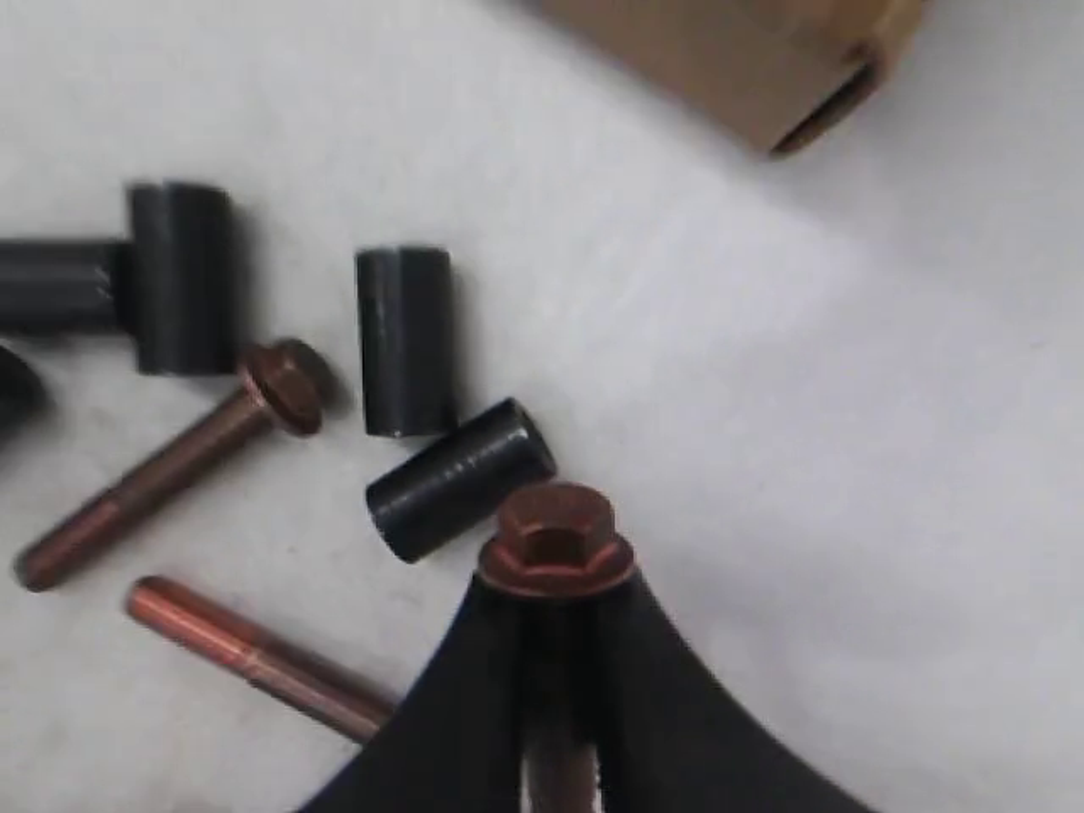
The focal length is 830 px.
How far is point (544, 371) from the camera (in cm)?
15.8
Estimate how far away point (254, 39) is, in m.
0.147
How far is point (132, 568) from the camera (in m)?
0.163
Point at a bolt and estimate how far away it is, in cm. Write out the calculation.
Position in the image: (558, 546)
Opposite edges: (557, 483), (557, 600)
Span in the image = 600 - 483 = 117 px
True span ≈ 1.4 cm
Depth = focal length × true span / span in the image = 830 × 1.4 / 117 = 9.9 cm
